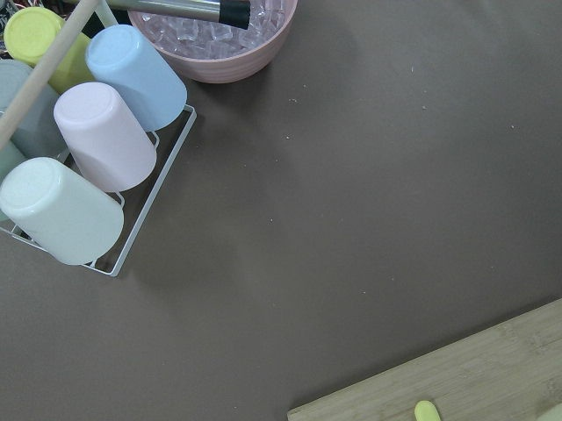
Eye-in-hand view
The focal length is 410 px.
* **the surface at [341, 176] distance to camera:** 49.9 centimeters
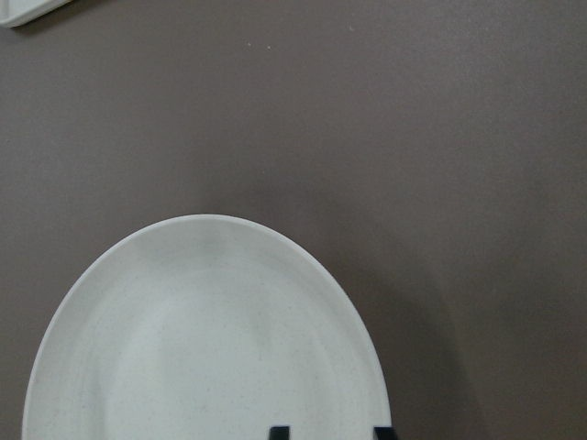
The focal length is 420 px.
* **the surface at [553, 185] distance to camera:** 19.6 centimeters
